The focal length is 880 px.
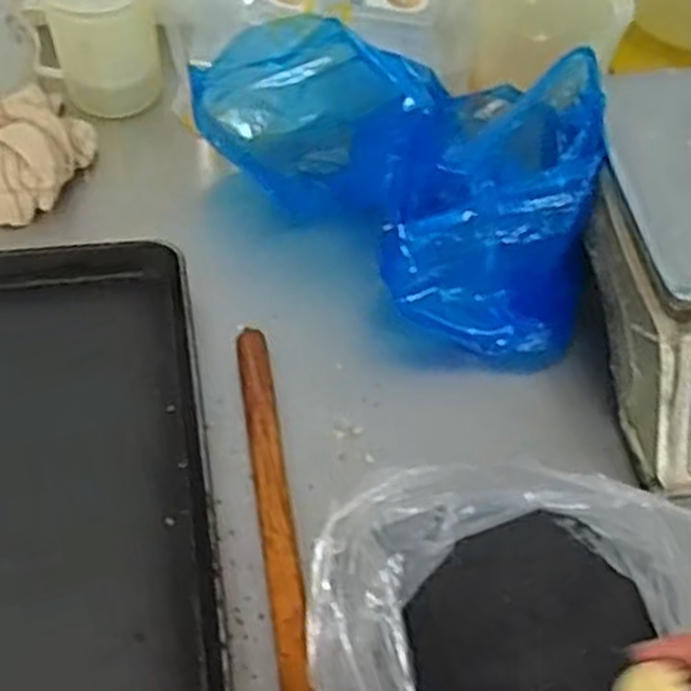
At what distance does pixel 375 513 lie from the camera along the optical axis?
56.5 centimetres

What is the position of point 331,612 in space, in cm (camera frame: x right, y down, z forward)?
(-0.8, 15.4, 50.7)

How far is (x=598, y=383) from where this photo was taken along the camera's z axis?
2.306ft

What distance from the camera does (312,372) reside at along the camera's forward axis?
69.5 centimetres

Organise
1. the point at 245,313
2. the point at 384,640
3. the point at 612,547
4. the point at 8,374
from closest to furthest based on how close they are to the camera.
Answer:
the point at 384,640
the point at 612,547
the point at 8,374
the point at 245,313

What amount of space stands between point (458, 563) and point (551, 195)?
0.932ft

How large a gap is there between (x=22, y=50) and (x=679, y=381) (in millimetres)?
628

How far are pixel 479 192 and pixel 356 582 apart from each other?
0.322m

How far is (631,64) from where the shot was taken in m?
0.866

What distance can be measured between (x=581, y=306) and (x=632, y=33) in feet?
1.044

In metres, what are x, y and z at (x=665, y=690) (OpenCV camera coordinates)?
(0.145, 0.157, 0.398)

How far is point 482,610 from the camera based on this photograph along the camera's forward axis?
57.8 cm

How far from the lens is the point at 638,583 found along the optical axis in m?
0.575

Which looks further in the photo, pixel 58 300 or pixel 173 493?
pixel 58 300

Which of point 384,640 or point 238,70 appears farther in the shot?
point 238,70

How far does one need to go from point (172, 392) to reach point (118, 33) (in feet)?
1.101

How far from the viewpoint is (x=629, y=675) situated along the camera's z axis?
1.340 feet

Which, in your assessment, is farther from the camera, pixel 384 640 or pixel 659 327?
pixel 659 327

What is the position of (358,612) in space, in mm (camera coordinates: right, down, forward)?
(8, 161, 527)

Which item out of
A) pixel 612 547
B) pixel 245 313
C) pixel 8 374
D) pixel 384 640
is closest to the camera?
pixel 384 640

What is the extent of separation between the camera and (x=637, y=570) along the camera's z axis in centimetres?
58.0

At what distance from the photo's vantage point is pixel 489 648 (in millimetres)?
571

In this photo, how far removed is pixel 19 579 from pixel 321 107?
1.403 feet
